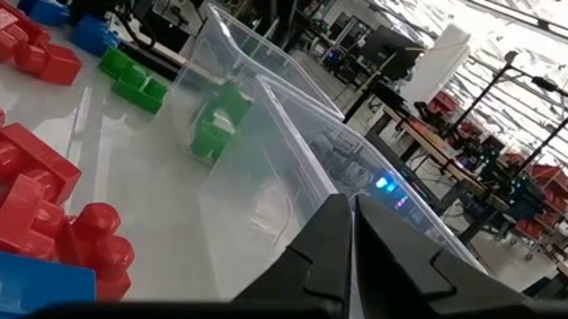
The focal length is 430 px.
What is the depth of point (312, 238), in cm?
7.8
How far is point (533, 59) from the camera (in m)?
5.04
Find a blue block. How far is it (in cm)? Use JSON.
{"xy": [40, 5], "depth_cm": 58.1}
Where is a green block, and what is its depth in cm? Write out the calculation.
Position in the image: (137, 85)
Opposite edges: (121, 75), (162, 98)
Size in the image = √((162 − 121)² + (98 − 75)²) = 47 px
True size ≈ 6.0 cm
Depth = focal length × true size ÷ size in the image = 430 × 6.0 ÷ 47 = 54.9 cm
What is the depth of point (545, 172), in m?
4.12
